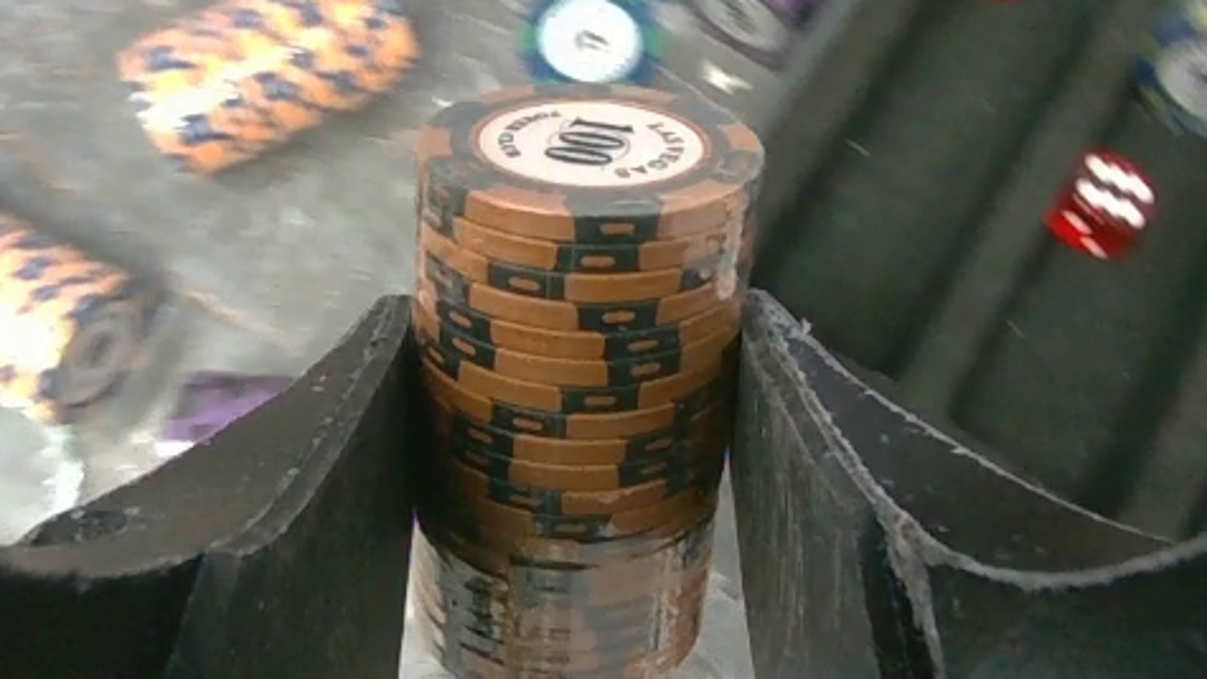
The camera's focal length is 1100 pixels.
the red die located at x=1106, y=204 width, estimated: 0.019 metres
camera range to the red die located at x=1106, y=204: 0.250 metres
